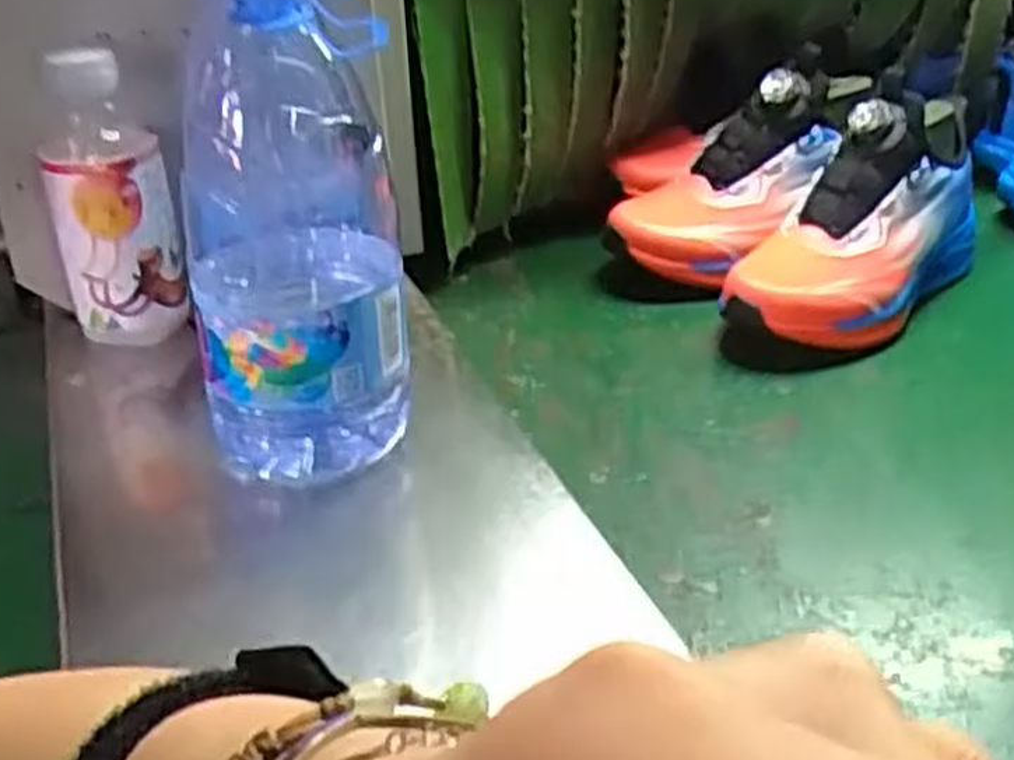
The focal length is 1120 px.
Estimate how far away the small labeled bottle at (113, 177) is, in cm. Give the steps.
Edge pixels: (73, 47), (144, 346)
Actual span ≈ 18.3 cm
Apparent span = √((144 - 73)² + (346 - 47)²) = 307 px
Distance from the camera = focal length · actual span / apparent span = 1120 · 18.3 / 307 = 66.8 cm
